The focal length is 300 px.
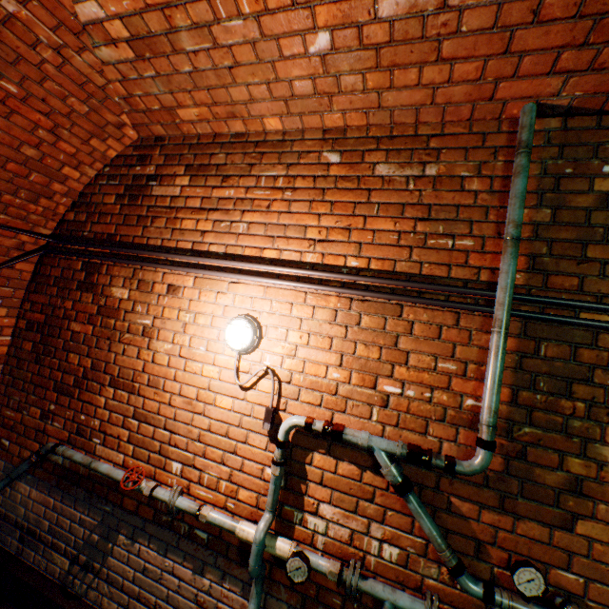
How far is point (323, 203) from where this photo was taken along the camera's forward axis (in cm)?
212

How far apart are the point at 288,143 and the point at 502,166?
1.42m

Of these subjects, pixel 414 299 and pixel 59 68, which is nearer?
pixel 414 299

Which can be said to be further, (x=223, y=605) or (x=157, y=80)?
(x=157, y=80)

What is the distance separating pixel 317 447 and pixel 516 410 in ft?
3.75

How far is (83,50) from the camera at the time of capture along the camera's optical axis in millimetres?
2025

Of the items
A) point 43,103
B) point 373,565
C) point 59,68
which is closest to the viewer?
point 373,565

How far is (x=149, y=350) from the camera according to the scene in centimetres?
243

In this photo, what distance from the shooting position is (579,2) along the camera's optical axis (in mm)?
1281

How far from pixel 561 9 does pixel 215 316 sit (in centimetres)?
244

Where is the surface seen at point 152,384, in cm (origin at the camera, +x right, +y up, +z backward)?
(-118, -63, -238)

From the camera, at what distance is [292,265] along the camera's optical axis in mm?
2133

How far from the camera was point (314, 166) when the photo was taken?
2.17 meters

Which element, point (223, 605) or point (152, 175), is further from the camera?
point (152, 175)

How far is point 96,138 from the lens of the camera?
8.56 feet

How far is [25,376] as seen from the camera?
2838 millimetres

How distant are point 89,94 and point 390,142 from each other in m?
2.26

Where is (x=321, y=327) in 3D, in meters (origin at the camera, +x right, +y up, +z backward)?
(0.11, -0.15, -2.01)

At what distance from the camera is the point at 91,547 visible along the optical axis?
2.37 meters

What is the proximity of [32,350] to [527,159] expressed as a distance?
413 cm

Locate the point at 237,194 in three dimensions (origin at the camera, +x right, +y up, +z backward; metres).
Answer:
(-0.52, 0.85, -2.35)

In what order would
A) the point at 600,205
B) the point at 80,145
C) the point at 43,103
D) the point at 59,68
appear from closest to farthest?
the point at 600,205, the point at 59,68, the point at 43,103, the point at 80,145

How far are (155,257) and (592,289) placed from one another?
9.55 feet
